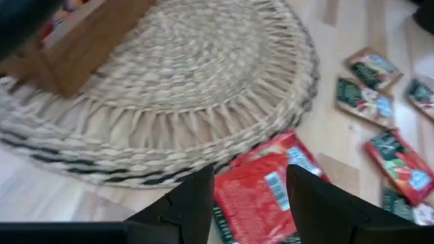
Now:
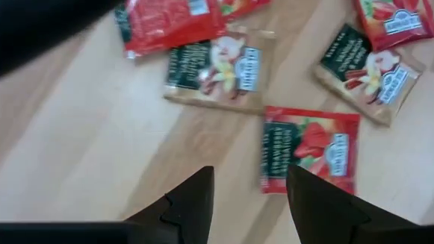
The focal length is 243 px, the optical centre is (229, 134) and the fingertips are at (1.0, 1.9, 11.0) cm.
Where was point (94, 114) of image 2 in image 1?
out of view
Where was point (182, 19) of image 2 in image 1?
[276, 217]
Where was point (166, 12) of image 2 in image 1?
[261, 213]
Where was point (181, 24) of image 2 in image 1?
[277, 221]
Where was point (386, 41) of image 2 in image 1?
[418, 196]
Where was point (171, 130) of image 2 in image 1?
out of view
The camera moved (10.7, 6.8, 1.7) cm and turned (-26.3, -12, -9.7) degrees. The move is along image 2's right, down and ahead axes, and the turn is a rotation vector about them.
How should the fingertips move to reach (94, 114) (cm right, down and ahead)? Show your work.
Match in image 1: out of view, so can't triangulate
Estimated depth ≈ 17.6 cm
Right of the camera = (x - centre x) · depth / focal length = (94 - 229) · 17.6 / 243 = -9.8 cm
Down from the camera = (y - centre y) · depth / focal length = (114 - 134) · 17.6 / 243 = -1.4 cm
Offset = (right, down, depth) - fingertips = (-9.8, -1.4, 17.6) - (1.0, 1.9, 11.0) = (-10.8, -3.3, 6.6) cm
Between the fingers? no
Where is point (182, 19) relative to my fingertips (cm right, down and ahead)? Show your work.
Match in image 1: (276, 217)
Lens distortion: small
Without the rotation = (276, 217) rotated by (26.3, 12, 9.7) degrees = (323, 115)
Parallax in x = 323 - 182 = 141 px
Pixels from centre = 323 - 229 = 94 px
Depth = (focal length · move right - pixels from centre · move ahead) / parallax = (243 · 10.7 - 94 · 1.7) / 141 = (2600.1 - 159.8) / 141 = 2440.3 / 141 = 17.3 cm
Right of the camera = (x - centre x) · depth / focal length = (182 - 229) · 17.3 / 243 = -3.3 cm
Down from the camera = (y - centre y) · depth / focal length = (19 - 134) · 17.3 / 243 = -8.2 cm
Offset = (right, down, depth) - fingertips = (-3.3, -8.2, 17.3) - (1.0, 1.9, 11.0) = (-4.3, -10.1, 6.3) cm
Between the fingers? no
